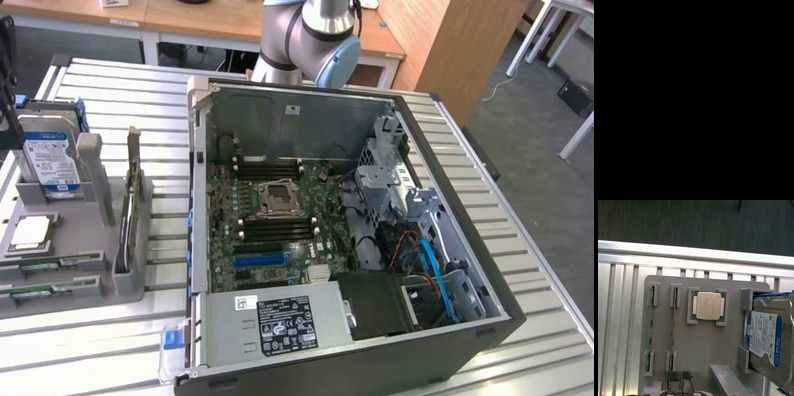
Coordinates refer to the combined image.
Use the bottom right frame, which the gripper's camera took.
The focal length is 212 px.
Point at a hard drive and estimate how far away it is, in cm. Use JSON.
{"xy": [768, 339], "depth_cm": 26.0}
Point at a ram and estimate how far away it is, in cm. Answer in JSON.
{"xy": [673, 328], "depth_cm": 34.7}
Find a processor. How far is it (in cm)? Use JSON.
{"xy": [707, 306], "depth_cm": 33.7}
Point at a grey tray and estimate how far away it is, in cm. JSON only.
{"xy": [712, 347], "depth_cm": 35.0}
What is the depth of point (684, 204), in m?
1.216
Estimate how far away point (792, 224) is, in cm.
122.5
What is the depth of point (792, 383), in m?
0.208
